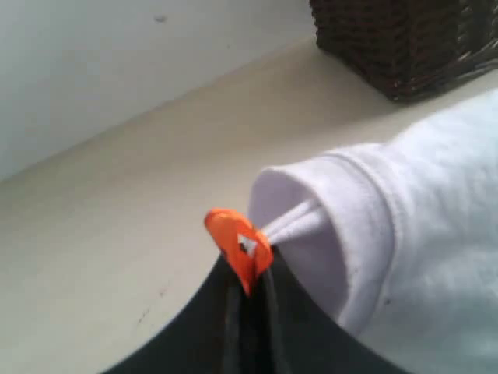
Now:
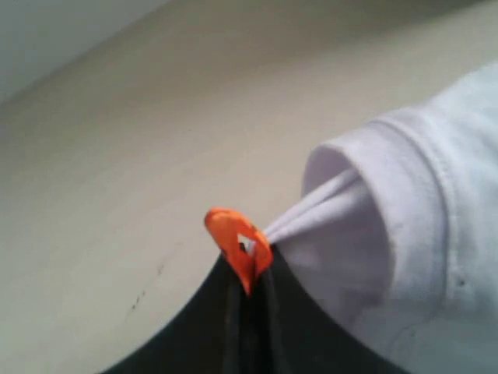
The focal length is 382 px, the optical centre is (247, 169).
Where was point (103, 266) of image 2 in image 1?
[111, 293]
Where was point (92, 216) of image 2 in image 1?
[104, 256]
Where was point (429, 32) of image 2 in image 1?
[365, 125]
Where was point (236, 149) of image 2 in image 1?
[223, 204]
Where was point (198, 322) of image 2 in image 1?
on the gripper
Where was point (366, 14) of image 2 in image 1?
[323, 111]
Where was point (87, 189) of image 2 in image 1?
[100, 235]
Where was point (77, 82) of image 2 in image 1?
[94, 153]
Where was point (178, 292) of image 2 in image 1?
[174, 310]
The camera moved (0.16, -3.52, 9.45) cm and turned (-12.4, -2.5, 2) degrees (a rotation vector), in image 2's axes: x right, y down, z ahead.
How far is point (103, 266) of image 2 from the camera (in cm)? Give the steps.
Same point in image 1: (111, 293)
Lens distortion: small
Without the rotation = (111, 293) rotated by (12.4, 2.5, -2) degrees = (138, 209)
Parallax in y = 209 - 266 = -57 px
Pixels from centre = 209 - 169 = 40 px
Depth = (focal length * move down - pixels from centre * move ahead) / parallax = (382 * (-3.52) - 40 * 9.45) / (-57) = (-1344.64 - 378) / (-57) = -1722.64 / (-57) = 30.2 cm
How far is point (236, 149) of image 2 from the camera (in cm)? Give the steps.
Same point in image 1: (223, 204)
Lens distortion: small
Without the rotation = (223, 204) rotated by (12.4, 2.5, -2) degrees = (239, 122)
Parallax in y = 122 - 149 = -27 px
Pixels from centre = 122 - 169 = -47 px
Depth = (focal length * move down - pixels from centre * move ahead) / parallax = (382 * (-3.52) - (-47) * 9.45) / (-27) = (-1344.64 - (-444.15)) / (-27) = -900.49 / (-27) = 33.4 cm
